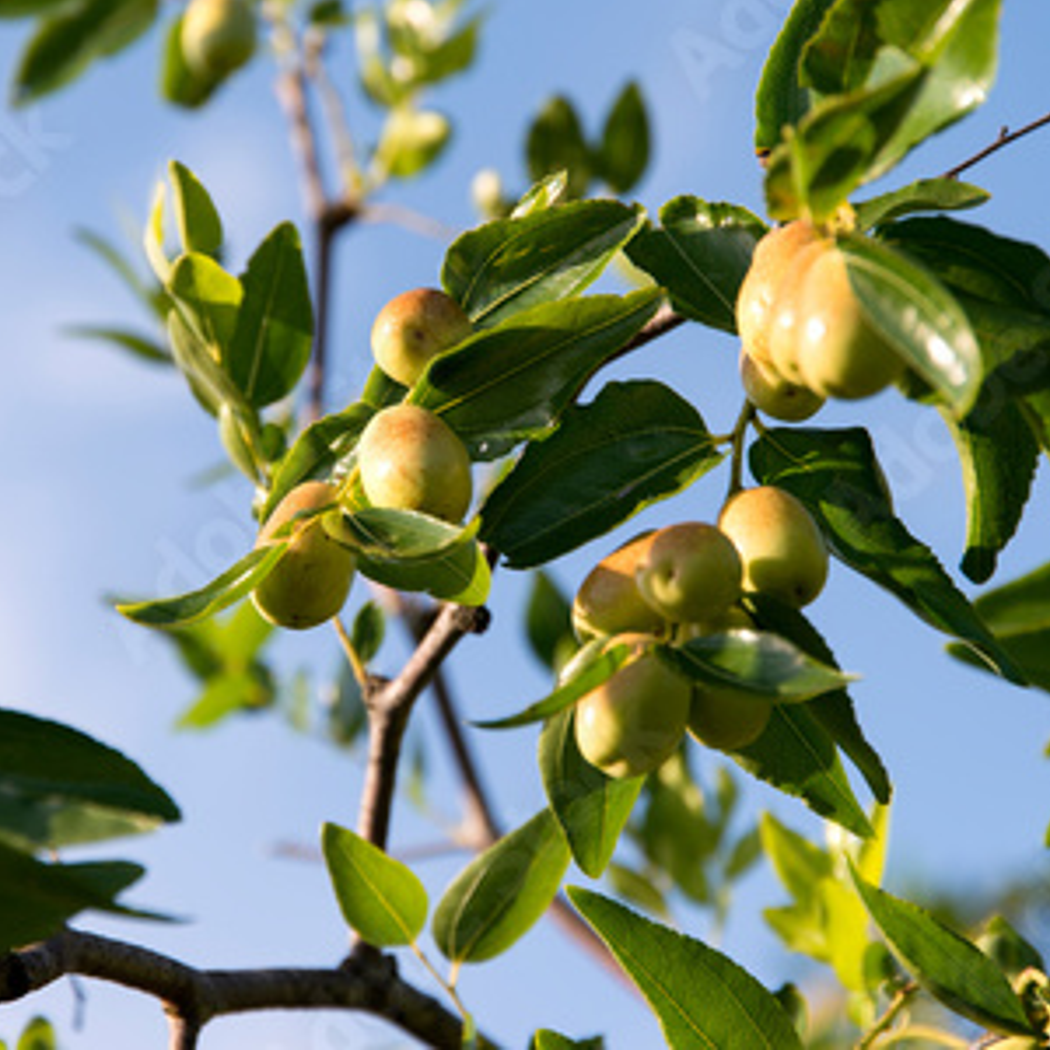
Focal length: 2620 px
### The green leaf at (5, 775) — depth, in inches? Reply in plain English.
Around 16.6 in.

### Distance of the cluster of jujubes at (383, 470) relative to the green leaf at (5, 775), in inches? Reply in plain English.
Just about 3.4 in.

### Give me the direct distance from pixel (1041, 358) to pixel (834, 141). (in inches) Reply in plain English.
Looks like 2.2 in.

### Where along the depth axis is the cluster of jujubes at (383, 470), counting from the camera, in inches? Reply in plain English.
18.0 in or so.

### Camera distance of pixel (834, 141), in inches? Reply in plain English.
Close to 16.9 in.

